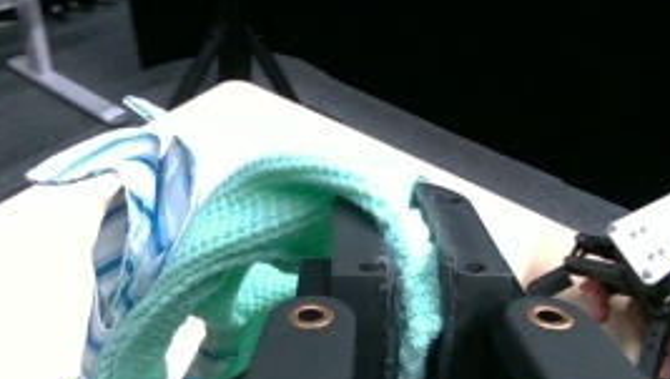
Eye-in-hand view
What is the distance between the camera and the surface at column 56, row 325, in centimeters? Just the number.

39.2

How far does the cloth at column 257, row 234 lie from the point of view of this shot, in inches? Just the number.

4.4

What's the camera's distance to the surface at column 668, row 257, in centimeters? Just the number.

34.8

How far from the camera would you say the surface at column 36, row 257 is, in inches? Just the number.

17.1

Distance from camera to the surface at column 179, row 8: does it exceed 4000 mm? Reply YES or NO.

NO

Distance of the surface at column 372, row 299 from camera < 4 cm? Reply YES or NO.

NO

